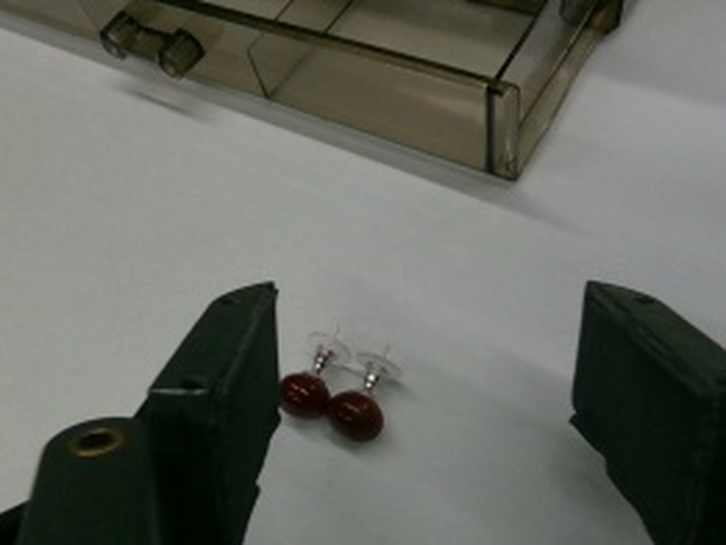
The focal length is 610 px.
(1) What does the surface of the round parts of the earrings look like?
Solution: The round parts look smooth and glossy, with small bright reflections.
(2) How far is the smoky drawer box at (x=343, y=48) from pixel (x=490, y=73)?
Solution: A straight line from the smoky drawer box at (x=343, y=48) to pixel (x=490, y=73) would be 5.2 cm long.
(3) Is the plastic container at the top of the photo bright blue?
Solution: No, it's a see-through smoky brown.
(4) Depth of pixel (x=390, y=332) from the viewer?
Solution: From where the picture was taken, pixel (x=390, y=332) is about 13.4 cm away.
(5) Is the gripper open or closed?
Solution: It is open.
